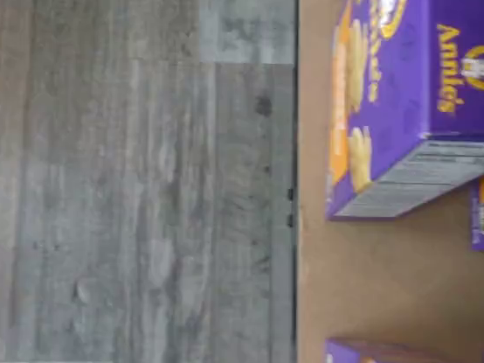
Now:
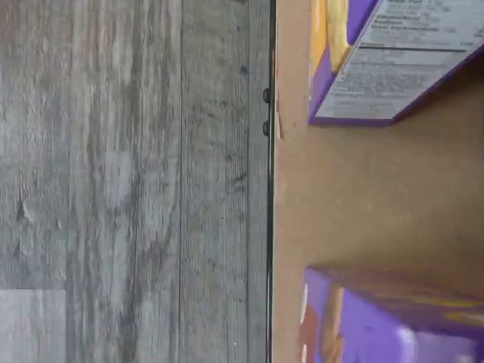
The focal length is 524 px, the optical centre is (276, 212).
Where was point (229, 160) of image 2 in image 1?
[254, 245]
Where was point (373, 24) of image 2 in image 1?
[390, 172]
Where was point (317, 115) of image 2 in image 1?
[336, 214]
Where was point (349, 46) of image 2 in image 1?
[370, 181]
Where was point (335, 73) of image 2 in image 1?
[356, 193]
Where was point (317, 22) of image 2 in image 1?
[337, 147]
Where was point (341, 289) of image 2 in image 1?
[371, 362]
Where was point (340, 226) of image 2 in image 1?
[354, 305]
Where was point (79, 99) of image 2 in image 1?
[129, 195]
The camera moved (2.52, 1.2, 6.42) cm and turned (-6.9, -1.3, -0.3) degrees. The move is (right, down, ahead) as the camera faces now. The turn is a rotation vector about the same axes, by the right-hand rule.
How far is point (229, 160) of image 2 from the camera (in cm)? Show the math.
In image 1: (254, 245)
Lens distortion: small
Corrected for the turn = (254, 245) rotated by (6.9, 1.3, 0.3) degrees = (266, 182)
Disparity in x = 266 - 229 = 37 px
Pixels from centre = 266 - 276 = -10 px
Depth = (focal length × move right - pixels from centre × move ahead) / disparity = (524 × 2.52 - (-10) × 6.42) / 37 = (1320.48 - (-64.2)) / 37 = 1384.68 / 37 = 37.4 cm
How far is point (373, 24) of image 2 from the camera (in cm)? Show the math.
In image 1: (390, 172)
Lens distortion: small
Corrected for the turn = (390, 172) rotated by (6.9, 1.3, 0.3) degrees = (405, 108)
Disparity in y = 108 - 24 = 84 px
Pixels from centre = 108 - 212 = -104 px
Depth = (focal length × move down - pixels from centre × move ahead) / disparity = (524 × 1.2 - (-104) × 6.42) / 84 = (628.8 - (-667.68)) / 84 = 1296.48 / 84 = 15.4 cm
